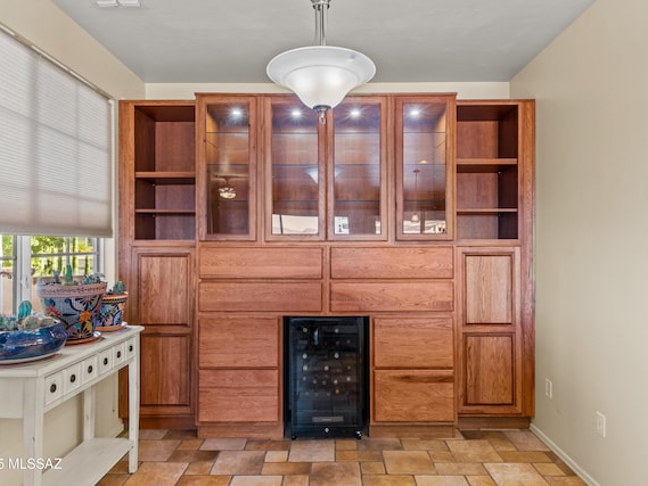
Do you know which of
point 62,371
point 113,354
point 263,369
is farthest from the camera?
point 263,369

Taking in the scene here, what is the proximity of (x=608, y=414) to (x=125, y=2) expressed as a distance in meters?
3.39

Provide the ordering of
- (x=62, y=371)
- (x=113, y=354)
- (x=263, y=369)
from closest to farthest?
(x=62, y=371) → (x=113, y=354) → (x=263, y=369)

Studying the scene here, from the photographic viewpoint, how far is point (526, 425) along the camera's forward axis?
3054 mm

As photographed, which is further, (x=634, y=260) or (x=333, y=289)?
(x=333, y=289)

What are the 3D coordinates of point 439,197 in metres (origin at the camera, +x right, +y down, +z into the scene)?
(0.80, -0.32, 2.91)

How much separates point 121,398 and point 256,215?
1.65m

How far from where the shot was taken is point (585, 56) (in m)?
2.38

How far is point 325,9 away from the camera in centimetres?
230

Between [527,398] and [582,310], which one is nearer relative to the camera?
[582,310]

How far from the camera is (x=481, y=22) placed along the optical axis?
2482 mm

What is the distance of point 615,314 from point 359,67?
1.78 metres

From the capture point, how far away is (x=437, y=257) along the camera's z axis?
9.41 ft

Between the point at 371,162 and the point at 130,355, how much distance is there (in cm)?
197

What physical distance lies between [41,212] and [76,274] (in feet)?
2.23

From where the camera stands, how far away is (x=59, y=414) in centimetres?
238

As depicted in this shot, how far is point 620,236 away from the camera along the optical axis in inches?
82.5

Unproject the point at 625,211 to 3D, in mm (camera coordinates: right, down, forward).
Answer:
(1486, -157, 2050)

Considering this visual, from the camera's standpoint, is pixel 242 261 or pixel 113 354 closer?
pixel 113 354

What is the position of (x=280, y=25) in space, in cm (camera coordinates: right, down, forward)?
(-26, -131, 252)

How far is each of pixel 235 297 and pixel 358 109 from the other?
156 centimetres

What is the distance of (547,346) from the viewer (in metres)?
2.82

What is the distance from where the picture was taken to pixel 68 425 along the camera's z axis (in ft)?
8.08
